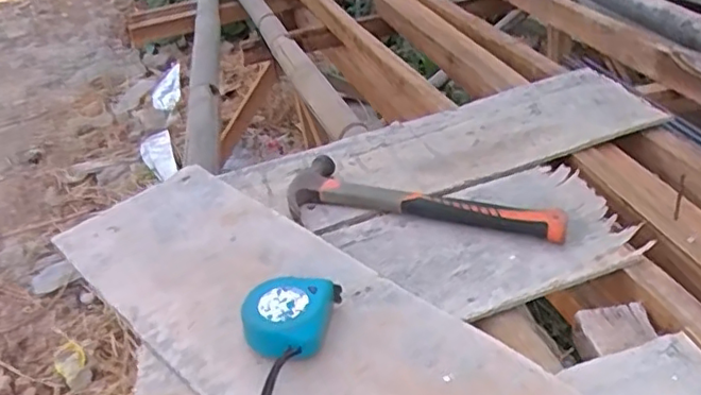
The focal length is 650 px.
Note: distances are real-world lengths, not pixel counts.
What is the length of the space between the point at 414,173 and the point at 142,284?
1.216 feet

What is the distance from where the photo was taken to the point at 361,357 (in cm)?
57.8

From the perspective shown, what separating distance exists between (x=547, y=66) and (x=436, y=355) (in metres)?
0.72

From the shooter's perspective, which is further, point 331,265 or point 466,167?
point 466,167

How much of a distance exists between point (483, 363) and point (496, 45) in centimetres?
82.6

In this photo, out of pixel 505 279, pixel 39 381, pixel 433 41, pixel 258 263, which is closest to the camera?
pixel 505 279

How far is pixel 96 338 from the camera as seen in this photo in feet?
6.87

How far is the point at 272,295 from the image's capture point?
23.79 inches

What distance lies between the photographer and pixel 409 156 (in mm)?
906

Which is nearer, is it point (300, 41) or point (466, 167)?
point (466, 167)

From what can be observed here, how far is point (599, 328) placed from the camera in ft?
2.01

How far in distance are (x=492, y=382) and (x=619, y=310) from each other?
0.18 metres

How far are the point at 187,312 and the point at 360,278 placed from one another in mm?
179

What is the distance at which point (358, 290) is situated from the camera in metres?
0.65

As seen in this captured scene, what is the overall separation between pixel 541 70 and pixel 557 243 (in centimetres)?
53.9

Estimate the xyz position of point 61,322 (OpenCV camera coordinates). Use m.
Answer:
(-1.012, 0.436, 2.280)

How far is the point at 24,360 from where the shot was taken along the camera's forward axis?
7.092 ft

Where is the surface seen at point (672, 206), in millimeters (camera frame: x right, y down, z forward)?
(358, 10, 724)

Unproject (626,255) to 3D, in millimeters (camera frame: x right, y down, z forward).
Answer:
(277, 58, 656)

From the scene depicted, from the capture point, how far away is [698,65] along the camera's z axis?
1044mm

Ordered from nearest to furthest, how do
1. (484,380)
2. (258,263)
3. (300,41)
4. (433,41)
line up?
(484,380), (258,263), (433,41), (300,41)

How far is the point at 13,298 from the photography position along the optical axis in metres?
2.46

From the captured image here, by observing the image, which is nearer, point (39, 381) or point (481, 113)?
point (481, 113)
